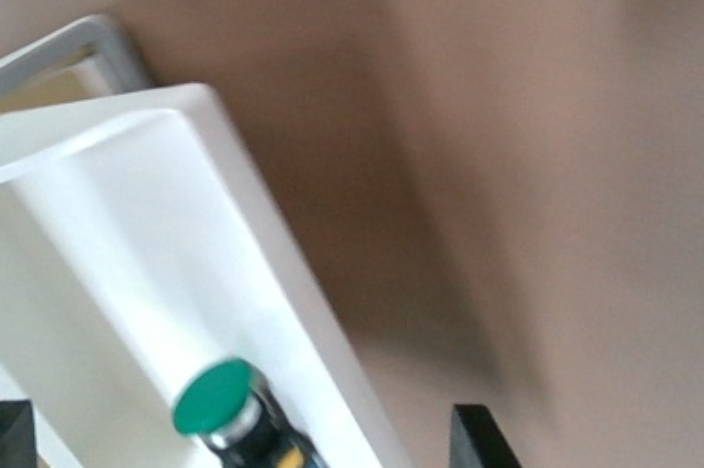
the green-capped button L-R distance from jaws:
left 1 inch
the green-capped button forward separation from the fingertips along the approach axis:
5 inches
